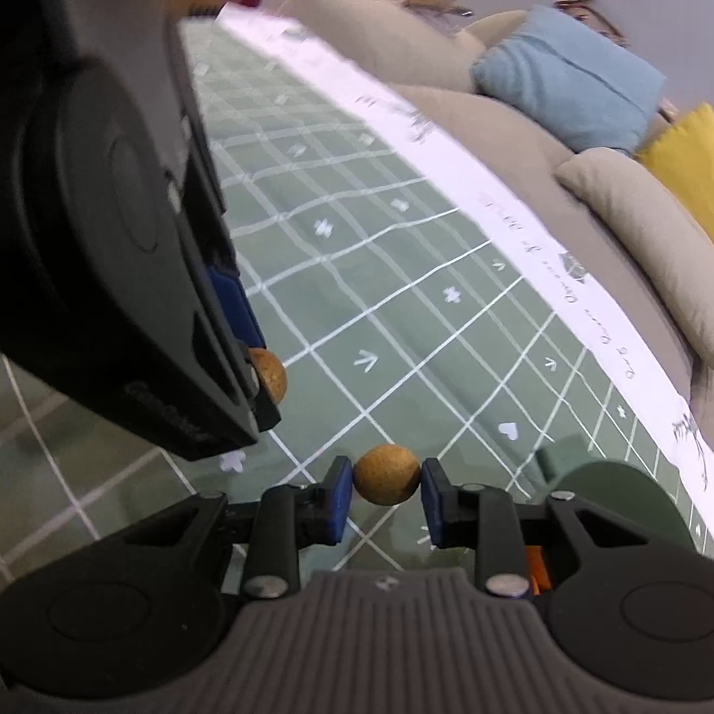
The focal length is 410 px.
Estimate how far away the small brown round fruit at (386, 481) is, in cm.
14.8
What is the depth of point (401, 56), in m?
0.589
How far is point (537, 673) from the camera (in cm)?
3.7
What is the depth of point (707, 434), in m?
0.486
